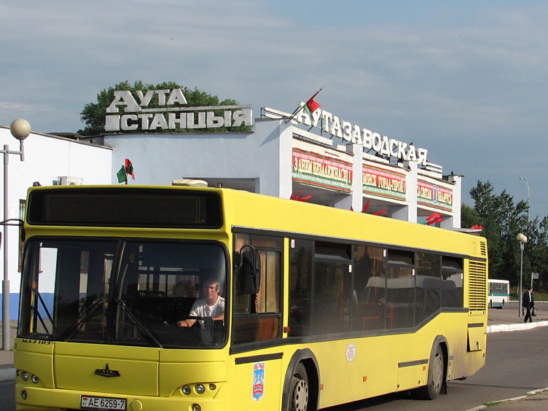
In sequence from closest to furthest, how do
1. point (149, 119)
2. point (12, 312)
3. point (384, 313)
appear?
point (384, 313) → point (12, 312) → point (149, 119)

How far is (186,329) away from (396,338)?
5131mm

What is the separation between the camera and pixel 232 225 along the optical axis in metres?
8.70

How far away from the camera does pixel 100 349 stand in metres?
8.58

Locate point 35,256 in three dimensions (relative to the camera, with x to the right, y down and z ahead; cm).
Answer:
(-251, 54, 924)

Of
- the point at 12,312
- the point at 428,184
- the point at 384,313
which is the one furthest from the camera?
the point at 428,184

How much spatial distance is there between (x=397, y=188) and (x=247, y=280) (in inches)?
1472

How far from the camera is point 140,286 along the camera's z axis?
8.64 m

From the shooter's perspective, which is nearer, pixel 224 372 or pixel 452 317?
pixel 224 372

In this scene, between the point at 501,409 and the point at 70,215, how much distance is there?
6898 mm

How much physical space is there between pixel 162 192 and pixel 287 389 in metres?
2.62

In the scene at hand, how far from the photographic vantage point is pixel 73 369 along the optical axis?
8.67m

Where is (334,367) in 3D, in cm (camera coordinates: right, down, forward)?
(76, 202, 1082)

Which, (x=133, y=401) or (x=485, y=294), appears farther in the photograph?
(x=485, y=294)

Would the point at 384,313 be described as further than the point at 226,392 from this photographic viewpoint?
Yes

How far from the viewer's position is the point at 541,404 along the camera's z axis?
12853 millimetres

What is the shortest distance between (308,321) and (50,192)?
3.29 metres

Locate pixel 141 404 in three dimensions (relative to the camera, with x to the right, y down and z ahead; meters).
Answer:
(-1.27, 1.90, 8.36)

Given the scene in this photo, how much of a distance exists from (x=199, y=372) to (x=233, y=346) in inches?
18.7

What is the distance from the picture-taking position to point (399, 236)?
13155 millimetres

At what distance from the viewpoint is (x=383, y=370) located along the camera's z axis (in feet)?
40.4

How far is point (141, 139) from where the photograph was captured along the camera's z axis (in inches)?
1400

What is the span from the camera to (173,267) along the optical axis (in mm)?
8617
